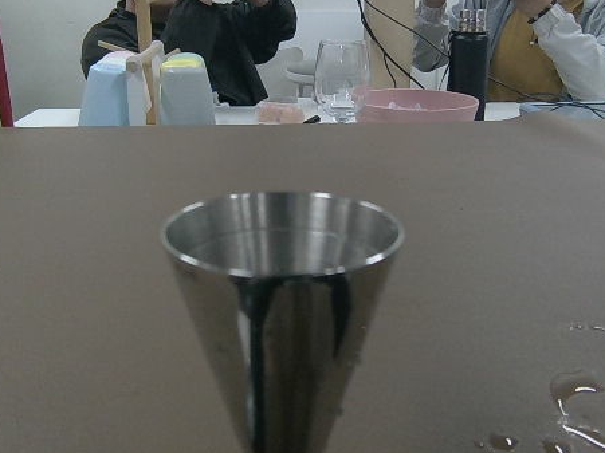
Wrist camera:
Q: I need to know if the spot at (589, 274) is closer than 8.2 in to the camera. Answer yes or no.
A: no
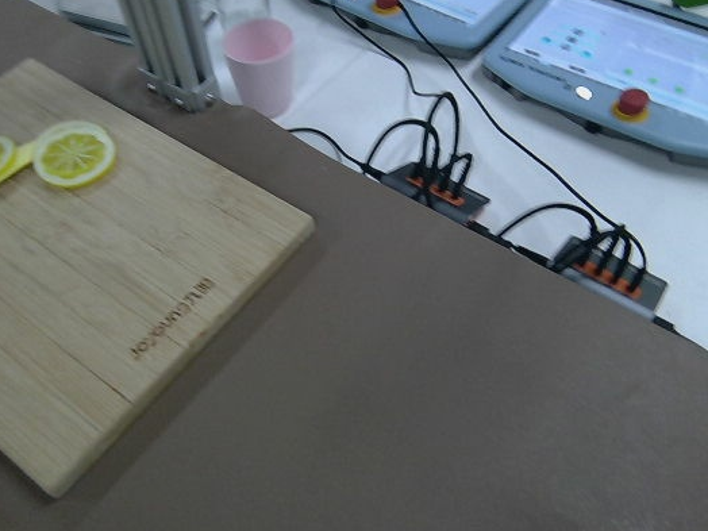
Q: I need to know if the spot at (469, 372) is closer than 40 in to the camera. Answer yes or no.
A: yes
